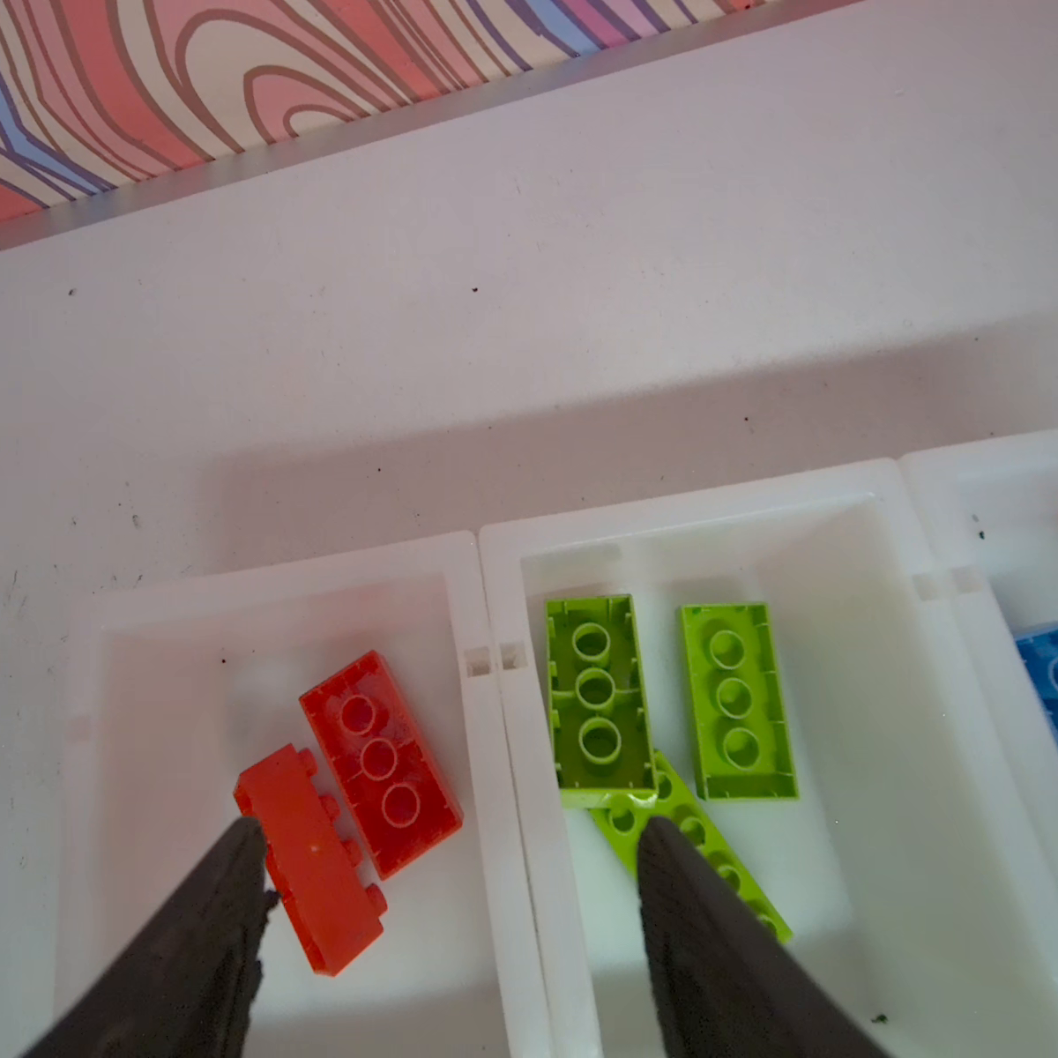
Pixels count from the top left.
Operator: To group a napkin with the lime green lego at <741, 747>, which side of the photo, left or right, should it be placed on?
Robot: Right
Operator: With col = int(2 * x / width), which index would the small open-topped white plastic bin at <930, 868> get, column 0 or column 1?
Robot: Column 1
